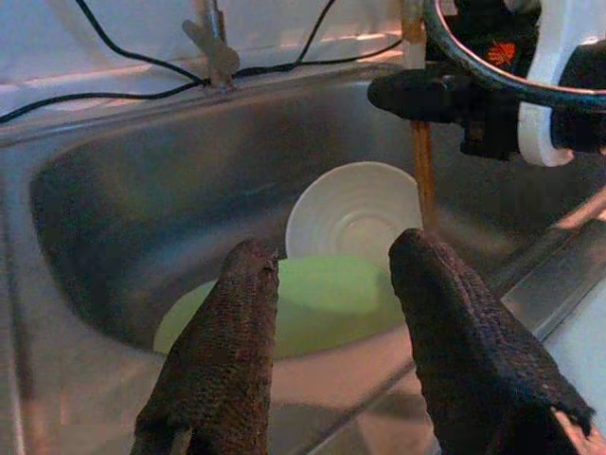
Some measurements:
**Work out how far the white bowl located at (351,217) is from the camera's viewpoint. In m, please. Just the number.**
0.454

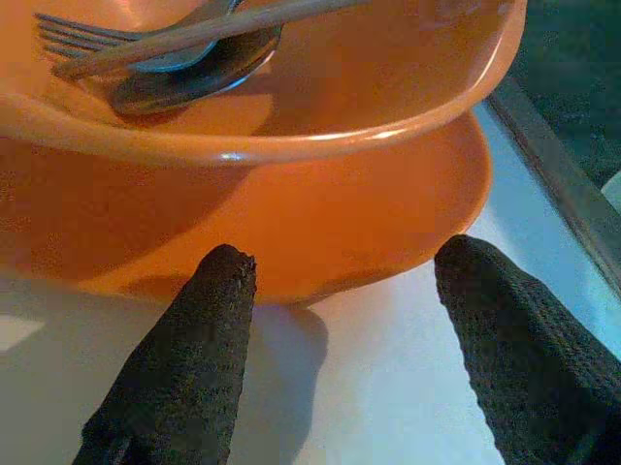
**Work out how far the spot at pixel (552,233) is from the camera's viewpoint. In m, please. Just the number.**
0.181

